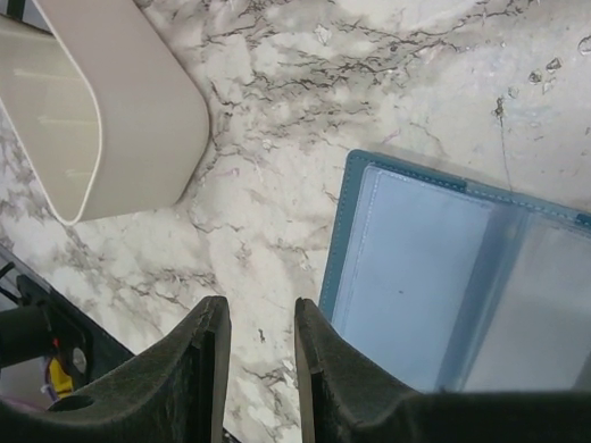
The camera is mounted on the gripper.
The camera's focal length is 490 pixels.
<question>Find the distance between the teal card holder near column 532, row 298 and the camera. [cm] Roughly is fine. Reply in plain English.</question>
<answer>The distance between the lens and the teal card holder near column 532, row 298 is 19 centimeters.</answer>
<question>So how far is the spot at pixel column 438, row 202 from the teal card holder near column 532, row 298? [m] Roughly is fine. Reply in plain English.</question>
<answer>The spot at pixel column 438, row 202 and the teal card holder near column 532, row 298 sit about 0.05 meters from each other.</answer>
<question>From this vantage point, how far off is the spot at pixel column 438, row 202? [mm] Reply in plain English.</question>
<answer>The camera is separated from the spot at pixel column 438, row 202 by 205 millimeters.</answer>
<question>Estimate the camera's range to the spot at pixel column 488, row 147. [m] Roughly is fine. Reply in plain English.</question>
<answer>Along the camera's viewing axis, the spot at pixel column 488, row 147 is 0.20 meters out.</answer>
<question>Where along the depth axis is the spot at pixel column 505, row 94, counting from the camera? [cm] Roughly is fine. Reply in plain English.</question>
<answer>The distance from the camera to the spot at pixel column 505, row 94 is 20 centimeters.</answer>
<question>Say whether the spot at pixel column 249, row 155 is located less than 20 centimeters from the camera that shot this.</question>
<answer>no</answer>
